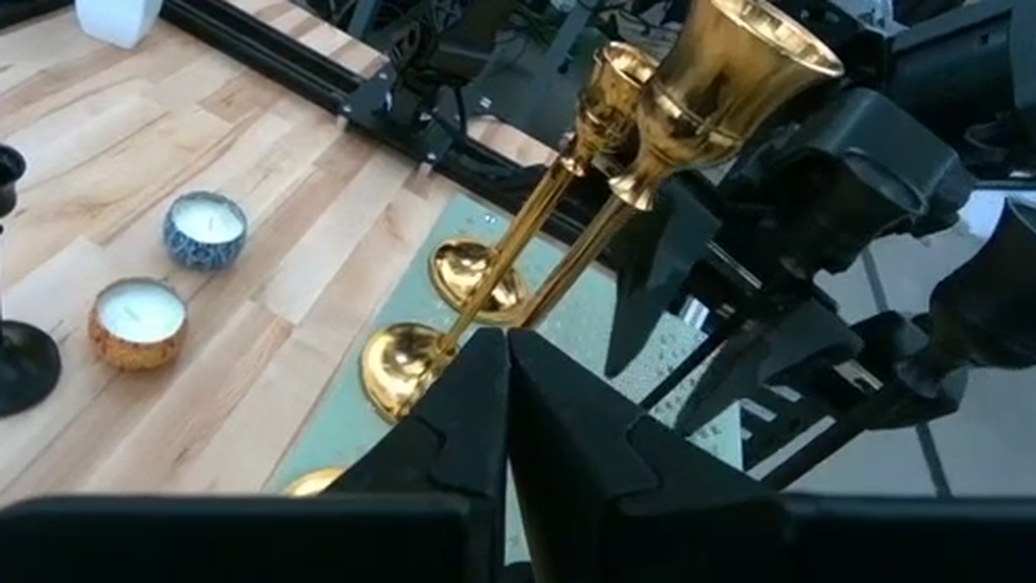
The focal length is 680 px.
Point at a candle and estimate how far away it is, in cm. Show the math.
Pixel: (137, 321)
Endpoints: (138, 279), (138, 368)
Size in the image = 368 - 279 = 89 px
Physical size ≈ 6.5 cm
Depth = focal length * physical size / size in the image = 680 * 6.5 / 89 = 49.7 cm
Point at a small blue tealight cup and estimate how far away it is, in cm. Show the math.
Pixel: (206, 221)
Endpoints: (164, 230), (246, 230)
Size in the image = 246 - 164 = 82 px
Physical size ≈ 6.3 cm
Depth = focal length * physical size / size in the image = 680 * 6.3 / 82 = 52.2 cm
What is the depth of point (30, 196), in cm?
54.6
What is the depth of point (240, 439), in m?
0.47
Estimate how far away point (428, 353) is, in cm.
35.7
